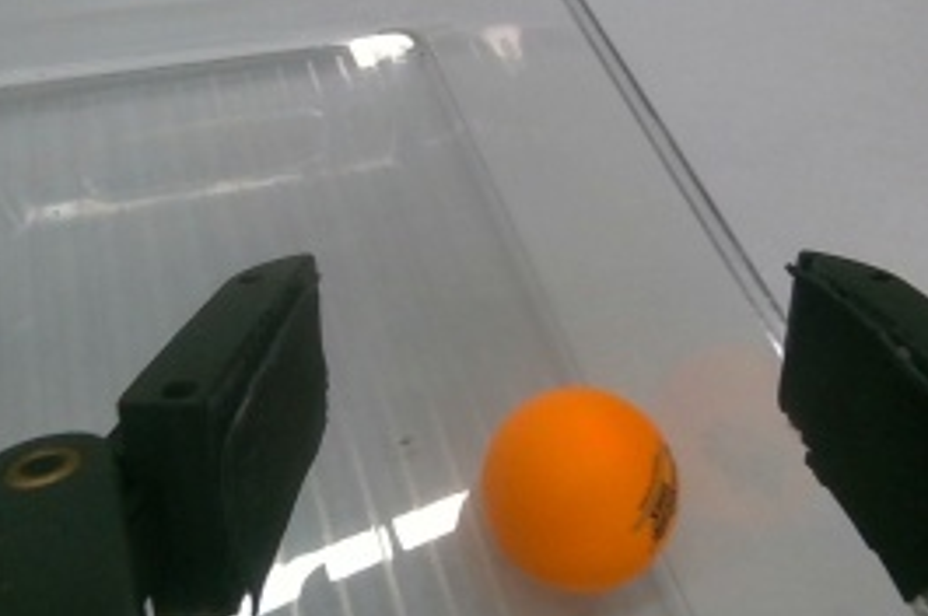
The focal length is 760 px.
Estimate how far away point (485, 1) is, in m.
0.28
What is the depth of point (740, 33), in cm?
29.3
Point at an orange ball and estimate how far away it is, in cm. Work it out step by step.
Position in the image: (579, 484)
Edge pixels: (579, 386), (579, 593)
Size in pixels = 593 - 386 = 207 px
True size ≈ 3.9 cm
Depth = focal length * true size / size in pixels = 760 * 3.9 / 207 = 14.3 cm
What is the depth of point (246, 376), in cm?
7.4
